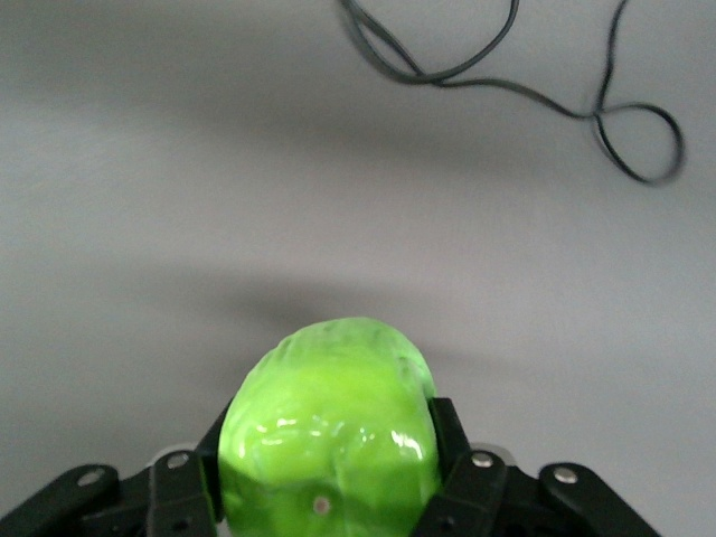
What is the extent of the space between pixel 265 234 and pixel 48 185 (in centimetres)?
18.1

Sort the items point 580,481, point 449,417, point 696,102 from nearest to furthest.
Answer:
point 580,481 < point 449,417 < point 696,102

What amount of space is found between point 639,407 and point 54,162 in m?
0.498

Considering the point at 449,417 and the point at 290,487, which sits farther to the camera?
the point at 449,417

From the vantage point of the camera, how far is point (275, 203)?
334 mm

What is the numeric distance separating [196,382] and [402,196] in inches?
8.76

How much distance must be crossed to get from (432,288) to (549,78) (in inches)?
6.91

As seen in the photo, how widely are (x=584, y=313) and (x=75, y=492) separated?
12.94 inches

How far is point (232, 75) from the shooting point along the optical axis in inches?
12.88

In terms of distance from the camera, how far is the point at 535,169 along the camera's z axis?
320 millimetres

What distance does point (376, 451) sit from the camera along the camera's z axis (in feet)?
0.334

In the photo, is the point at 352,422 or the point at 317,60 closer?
the point at 352,422

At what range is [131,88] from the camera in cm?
33.3

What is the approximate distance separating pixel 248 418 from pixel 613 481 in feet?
1.145

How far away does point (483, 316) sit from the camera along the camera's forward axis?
0.332m

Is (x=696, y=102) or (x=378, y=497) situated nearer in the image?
(x=378, y=497)

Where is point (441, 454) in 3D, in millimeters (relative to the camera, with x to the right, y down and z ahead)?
(23, 53, 124)

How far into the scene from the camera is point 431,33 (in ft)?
1.036

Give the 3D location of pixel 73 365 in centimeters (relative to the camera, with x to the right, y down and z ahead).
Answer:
(-23.9, 7.9, 35.7)

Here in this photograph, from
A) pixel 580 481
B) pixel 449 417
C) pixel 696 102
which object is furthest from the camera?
pixel 696 102

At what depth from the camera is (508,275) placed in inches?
12.91

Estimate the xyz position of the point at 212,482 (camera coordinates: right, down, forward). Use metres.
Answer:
(-0.041, 0.059, 0.119)

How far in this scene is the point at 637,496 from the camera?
0.339 meters
